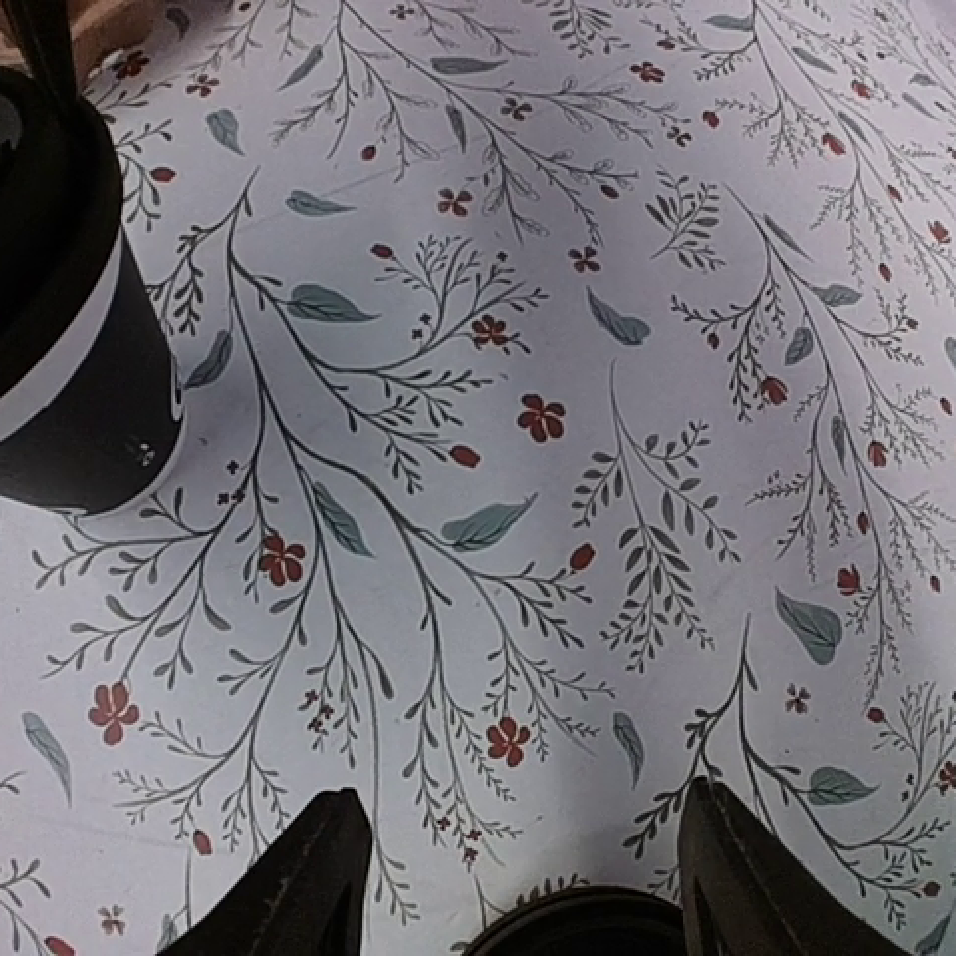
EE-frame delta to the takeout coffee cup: Left 87 mm; up 63 mm; forward 34 mm
